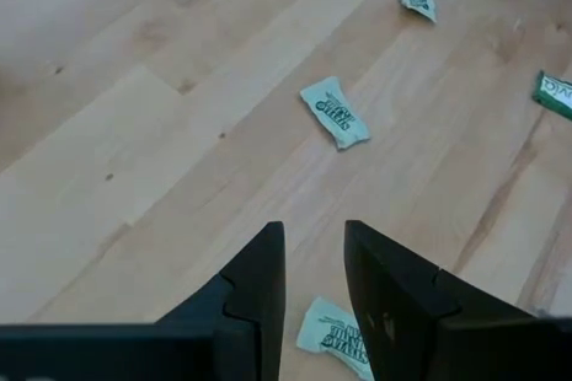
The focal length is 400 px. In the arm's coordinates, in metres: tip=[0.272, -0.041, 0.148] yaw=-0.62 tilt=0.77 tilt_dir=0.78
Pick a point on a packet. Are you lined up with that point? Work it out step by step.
Packet: at (335, 332)
Spot straight below the gripper: (249, 292)
Gap right in the image ≈ 0.055 m
Gap up in the image ≈ -0.024 m
Image right, in the arm's axes = (cos(yaw), sin(yaw)) = (cos(-0.62), sin(-0.62)) = (0.814, -0.581)
Image up, in the arm's axes = (-sin(yaw), cos(yaw)) = (0.581, 0.814)
Move = gap right × image right + gap up × image up = 0.055 × (0.814, -0.581) + (-0.024) × (0.581, 0.814) = (0.031, -0.051) m
New position = tip + move = (0.272, -0.041) + (0.031, -0.051) = (0.303, -0.092) m
Length of the move = √(0.031² + (-0.051)²) = 0.060 m
Lined up (within 0.02 m)? 0.060 ≥ 0.02, so no
